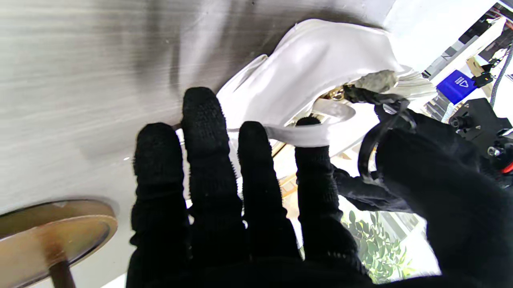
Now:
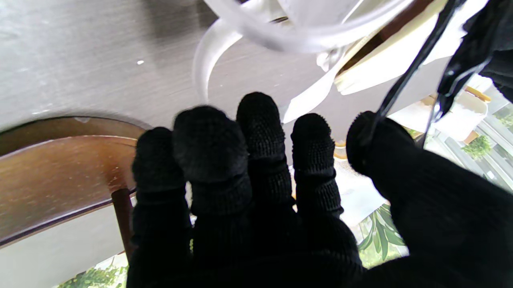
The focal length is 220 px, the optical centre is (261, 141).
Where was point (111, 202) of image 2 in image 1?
[48, 275]
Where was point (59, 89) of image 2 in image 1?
[53, 184]
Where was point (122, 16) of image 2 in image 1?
[125, 136]
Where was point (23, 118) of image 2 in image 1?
[7, 209]
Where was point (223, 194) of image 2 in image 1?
on the gripper
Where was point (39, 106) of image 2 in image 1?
[28, 198]
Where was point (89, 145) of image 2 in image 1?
[60, 225]
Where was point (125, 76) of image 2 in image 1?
[109, 169]
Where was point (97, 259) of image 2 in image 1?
out of view
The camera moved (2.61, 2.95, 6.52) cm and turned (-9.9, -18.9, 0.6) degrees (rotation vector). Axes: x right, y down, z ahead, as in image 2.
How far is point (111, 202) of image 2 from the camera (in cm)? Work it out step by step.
In image 1: (48, 275)
Lens distortion: too large to triangulate
Depth by eye ≈ 21.8 cm
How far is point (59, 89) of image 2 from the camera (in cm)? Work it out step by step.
In image 1: (53, 184)
Lens distortion: small
With the camera's turn undone = (53, 184) rotated by (9.9, 18.9, -0.6) degrees = (163, 142)
Shift in x = 163 - 59 = 104 px
Pixels from centre = 163 - 261 = -98 px
Depth = (focal length * move right - pixels from centre * move ahead) / shift = (220 * 2.61 - (-98) * 6.52) / 104 = (574.2 - (-638.96)) / 104 = 1213.16 / 104 = 11.7 cm
